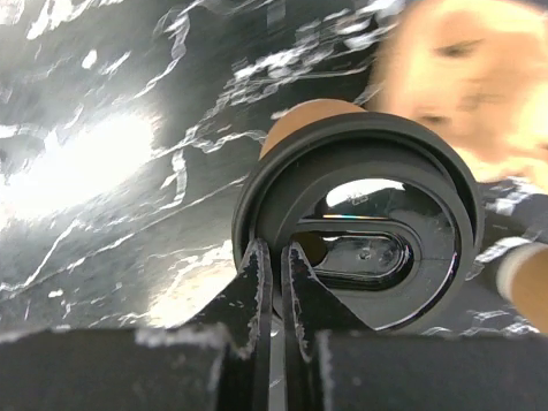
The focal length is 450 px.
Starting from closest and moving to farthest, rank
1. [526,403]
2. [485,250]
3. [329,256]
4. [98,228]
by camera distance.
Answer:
[526,403] < [329,256] < [98,228] < [485,250]

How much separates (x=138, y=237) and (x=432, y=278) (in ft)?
0.724

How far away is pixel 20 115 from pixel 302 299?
25.8cm

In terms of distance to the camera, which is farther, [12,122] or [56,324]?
[56,324]

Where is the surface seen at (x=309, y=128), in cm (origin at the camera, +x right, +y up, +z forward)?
(1.1, 2.4, 13.8)

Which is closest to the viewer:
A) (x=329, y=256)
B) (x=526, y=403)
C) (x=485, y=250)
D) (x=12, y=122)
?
(x=526, y=403)

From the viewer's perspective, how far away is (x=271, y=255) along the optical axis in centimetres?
13.5

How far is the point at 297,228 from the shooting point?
0.459ft

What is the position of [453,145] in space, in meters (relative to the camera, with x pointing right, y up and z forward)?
(0.111, 0.037, 0.277)

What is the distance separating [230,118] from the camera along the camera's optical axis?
0.304 metres

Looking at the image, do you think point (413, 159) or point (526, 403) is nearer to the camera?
point (526, 403)

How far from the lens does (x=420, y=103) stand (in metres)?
0.297

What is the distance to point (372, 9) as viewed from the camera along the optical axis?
297 millimetres

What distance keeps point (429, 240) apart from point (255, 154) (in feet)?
0.600

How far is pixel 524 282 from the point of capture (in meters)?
0.365

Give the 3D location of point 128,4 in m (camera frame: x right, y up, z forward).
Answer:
(-0.088, 0.122, 0.269)

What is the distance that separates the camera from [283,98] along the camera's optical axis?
306 millimetres

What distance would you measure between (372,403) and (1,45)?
30.7 cm

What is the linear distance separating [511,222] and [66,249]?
13.78 inches

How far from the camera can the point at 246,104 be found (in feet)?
0.993

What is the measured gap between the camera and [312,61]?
301 mm

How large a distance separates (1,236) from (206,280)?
0.461 ft

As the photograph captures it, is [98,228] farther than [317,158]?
Yes
